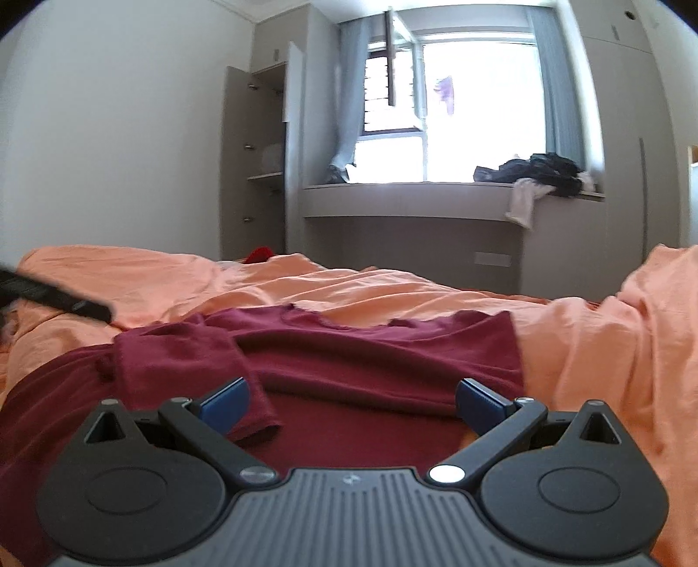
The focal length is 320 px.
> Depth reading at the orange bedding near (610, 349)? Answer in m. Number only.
0.25
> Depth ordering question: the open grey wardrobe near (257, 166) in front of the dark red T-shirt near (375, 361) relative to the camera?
no
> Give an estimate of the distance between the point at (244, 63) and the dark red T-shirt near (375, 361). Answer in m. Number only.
2.69
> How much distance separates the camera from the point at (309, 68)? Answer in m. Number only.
1.85
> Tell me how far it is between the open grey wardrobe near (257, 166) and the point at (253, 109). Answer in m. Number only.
0.48
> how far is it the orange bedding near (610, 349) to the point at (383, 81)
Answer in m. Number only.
2.75
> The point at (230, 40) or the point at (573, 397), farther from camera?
point at (230, 40)
